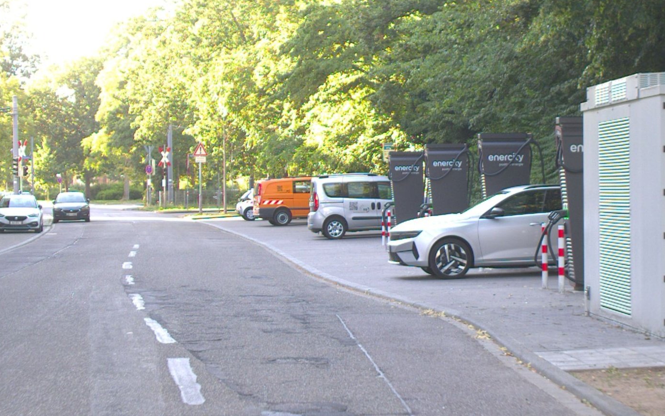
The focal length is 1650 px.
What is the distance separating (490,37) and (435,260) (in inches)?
681

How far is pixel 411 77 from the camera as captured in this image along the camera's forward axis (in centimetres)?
5014

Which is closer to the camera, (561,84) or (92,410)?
(92,410)

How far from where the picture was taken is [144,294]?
2278cm

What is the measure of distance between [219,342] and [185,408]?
4.76 meters

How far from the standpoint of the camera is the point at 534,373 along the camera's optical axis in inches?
525

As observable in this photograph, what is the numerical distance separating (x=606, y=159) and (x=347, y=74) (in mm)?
46640

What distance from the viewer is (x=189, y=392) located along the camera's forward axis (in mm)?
12082

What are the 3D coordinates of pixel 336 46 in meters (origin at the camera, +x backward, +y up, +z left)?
(-59.36, 5.79, -0.16)

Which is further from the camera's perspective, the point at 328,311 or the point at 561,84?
the point at 561,84

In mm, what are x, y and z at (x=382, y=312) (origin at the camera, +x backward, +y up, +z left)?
(-20021, -1255, -607)

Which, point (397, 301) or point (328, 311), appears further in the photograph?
point (397, 301)

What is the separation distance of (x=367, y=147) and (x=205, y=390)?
55724mm

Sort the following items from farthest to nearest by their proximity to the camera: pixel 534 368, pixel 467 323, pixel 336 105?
pixel 336 105 > pixel 467 323 > pixel 534 368

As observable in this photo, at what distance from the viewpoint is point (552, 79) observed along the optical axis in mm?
39562

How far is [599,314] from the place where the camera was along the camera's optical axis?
59.7ft

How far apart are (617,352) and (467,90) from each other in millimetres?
28924

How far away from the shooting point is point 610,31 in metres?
29.7

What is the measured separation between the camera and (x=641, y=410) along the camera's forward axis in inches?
427

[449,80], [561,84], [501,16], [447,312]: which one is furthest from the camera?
[449,80]

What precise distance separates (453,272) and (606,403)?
14.8 m

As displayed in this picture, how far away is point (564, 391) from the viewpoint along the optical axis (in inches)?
478

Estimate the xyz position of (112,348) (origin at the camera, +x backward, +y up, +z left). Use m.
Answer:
(-15.27, -1.29, 2.04)
